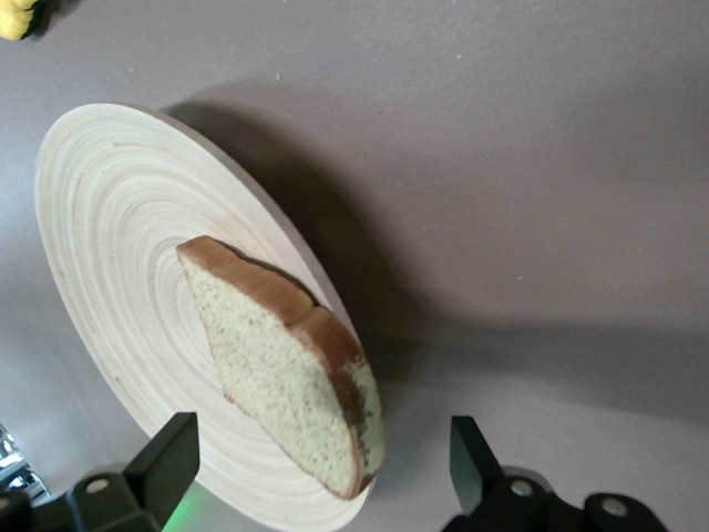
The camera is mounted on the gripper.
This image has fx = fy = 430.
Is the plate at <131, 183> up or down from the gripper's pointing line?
In the end effector's frame, the vertical direction toward the plate at <131, 183> is up.
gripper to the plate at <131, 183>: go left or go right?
With the gripper as reference, the plate sits to the left.
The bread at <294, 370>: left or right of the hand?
To bring the tool in line with the bread at <294, 370>, nudge it left.
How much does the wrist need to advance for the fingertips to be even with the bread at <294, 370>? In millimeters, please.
The axial distance from the jaws to the bread at <294, 370> is 27 mm.
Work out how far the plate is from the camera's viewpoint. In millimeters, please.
Judging by eye, the plate is 258 mm from the camera.
